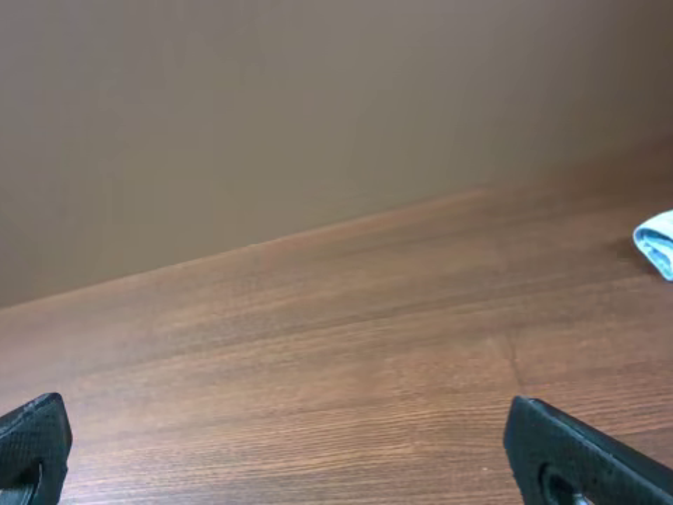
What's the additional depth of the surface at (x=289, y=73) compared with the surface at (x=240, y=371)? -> 4.6 inches
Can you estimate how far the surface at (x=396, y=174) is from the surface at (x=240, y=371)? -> 12.5 inches
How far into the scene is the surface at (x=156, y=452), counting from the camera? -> 13.7 inches
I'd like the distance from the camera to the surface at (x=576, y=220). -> 18.5 inches
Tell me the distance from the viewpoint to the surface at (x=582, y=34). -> 19.9 inches
